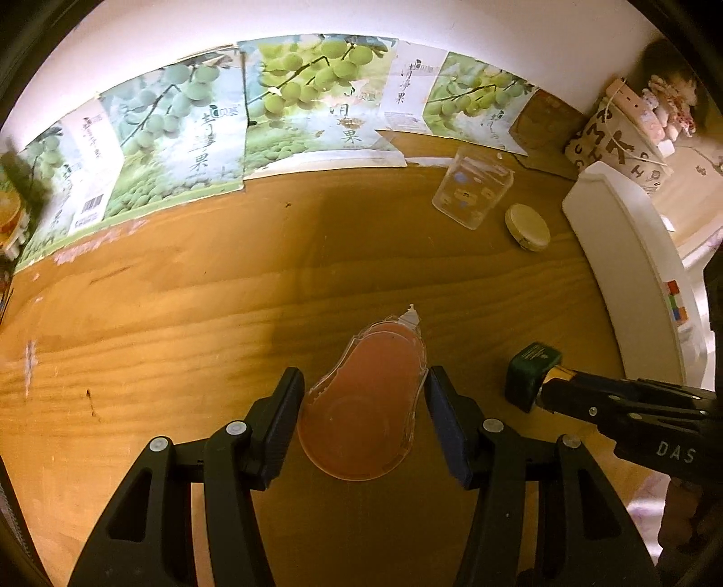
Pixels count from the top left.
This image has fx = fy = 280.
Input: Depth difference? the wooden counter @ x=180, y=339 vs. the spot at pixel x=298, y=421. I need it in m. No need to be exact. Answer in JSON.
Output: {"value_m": 0.05}
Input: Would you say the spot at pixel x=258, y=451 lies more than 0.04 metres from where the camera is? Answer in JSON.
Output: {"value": true}
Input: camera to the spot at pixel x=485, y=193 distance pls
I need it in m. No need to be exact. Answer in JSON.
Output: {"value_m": 0.19}
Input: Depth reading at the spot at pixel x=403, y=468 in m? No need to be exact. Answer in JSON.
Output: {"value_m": 0.15}
